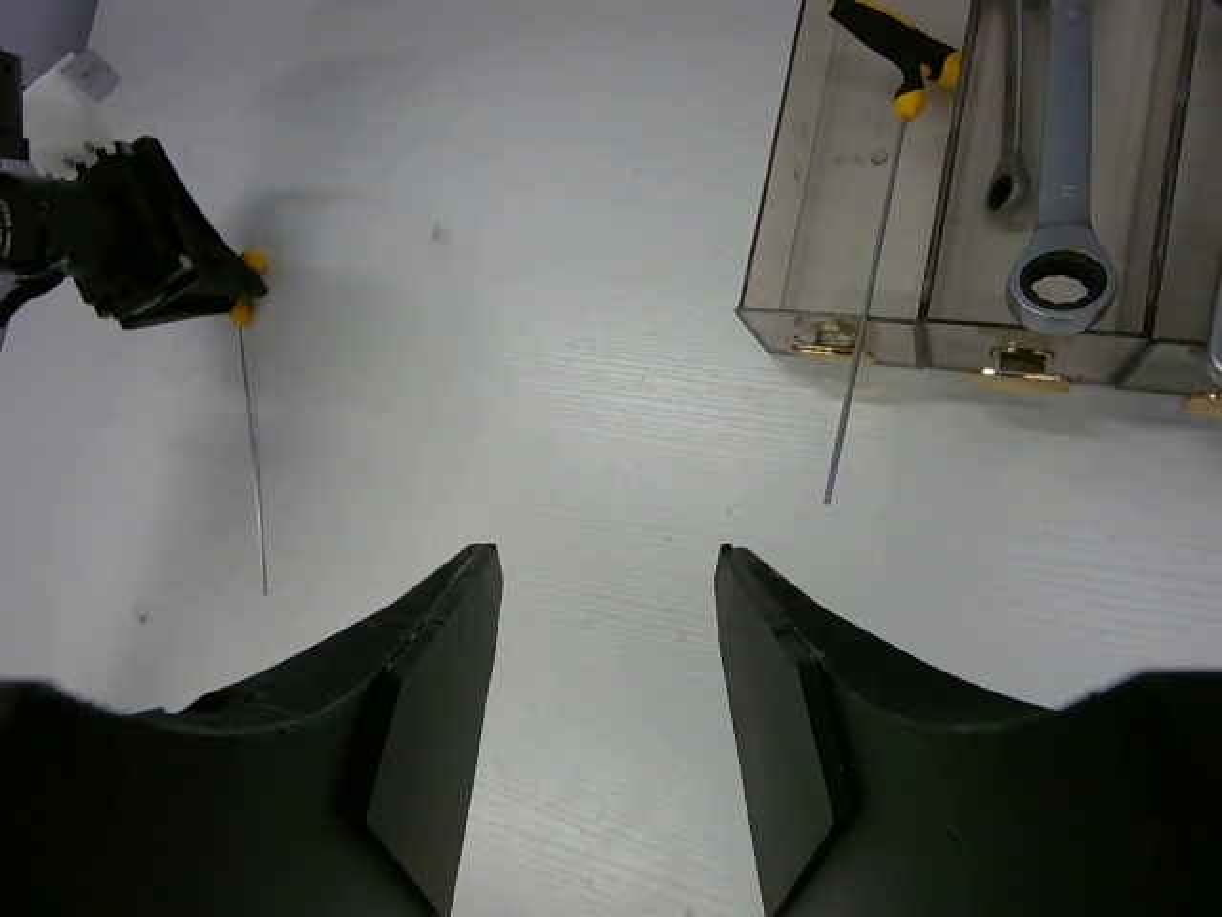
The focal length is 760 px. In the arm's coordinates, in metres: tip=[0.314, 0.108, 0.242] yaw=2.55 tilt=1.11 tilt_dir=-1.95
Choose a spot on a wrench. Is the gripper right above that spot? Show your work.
Wrench: pixel (1062, 249)
Where the gripper would land: (805, 593)
Offset right in the picture ≈ 0.114 m
Offset up in the picture ≈ 0.124 m
Picture right, in the arm's axes = (cos(yaw), sin(yaw)) = (cos(2.55), sin(2.55)) = (-0.830, 0.558)
Picture up, in the arm's axes = (-sin(yaw), cos(yaw)) = (-0.558, -0.830)
Move = offset right · picture right + offset up · picture up = 0.114 · (-0.830, 0.558) + 0.124 · (-0.558, -0.830) = (-0.164, -0.039) m
Goal = tip + move = (0.314, 0.108) + (-0.164, -0.039) = (0.150, 0.069) m
Length of the move = √((-0.164)² + (-0.039)²) = 0.169 m
Lined up (within 0.02 m)? 0.169 ≥ 0.02, so no
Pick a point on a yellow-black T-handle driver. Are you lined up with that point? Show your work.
Yellow-black T-handle driver: pixel (923, 58)
Where the gripper would land: (805, 593)
Offset right in the picture ≈ 0.076 m
Offset up in the picture ≈ 0.253 m
Picture right, in the arm's axes = (cos(yaw), sin(yaw)) = (cos(2.55), sin(2.55)) = (-0.830, 0.558)
Picture up, in the arm's axes = (-sin(yaw), cos(yaw)) = (-0.558, -0.830)
Move = offset right · picture right + offset up · picture up = 0.076 · (-0.830, 0.558) + 0.253 · (-0.558, -0.830) = (-0.204, -0.168) m
Goal = tip + move = (0.314, 0.108) + (-0.204, -0.168) = (0.110, -0.060) m
Length of the move = √((-0.204)² + (-0.168)²) = 0.264 m
Lined up (within 0.02 m)? 0.264 ≥ 0.02, so no
